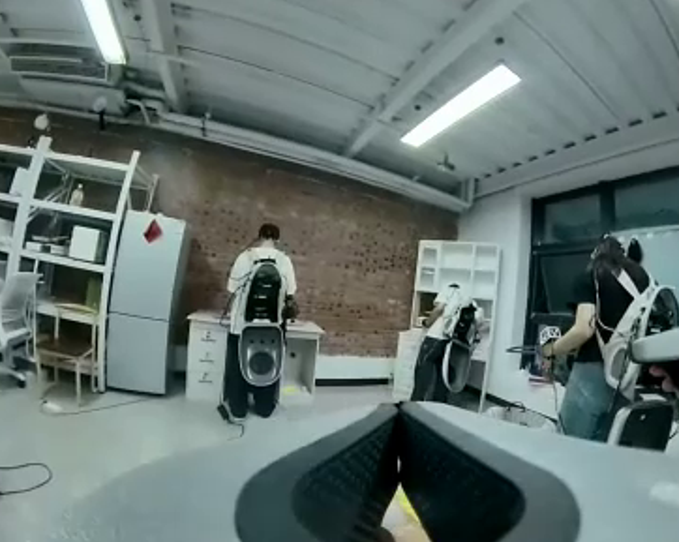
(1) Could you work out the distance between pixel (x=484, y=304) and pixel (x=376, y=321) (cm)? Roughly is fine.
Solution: I'd say 133 centimetres.
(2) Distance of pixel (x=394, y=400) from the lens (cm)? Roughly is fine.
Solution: 288 centimetres or so.
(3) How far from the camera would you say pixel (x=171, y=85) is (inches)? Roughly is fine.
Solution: Depth: 88 inches.
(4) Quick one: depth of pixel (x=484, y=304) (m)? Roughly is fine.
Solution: Depth: 2.94 metres.
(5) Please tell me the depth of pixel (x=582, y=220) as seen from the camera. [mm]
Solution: Roughly 2401 millimetres.
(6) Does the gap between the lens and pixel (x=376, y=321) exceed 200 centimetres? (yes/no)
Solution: yes
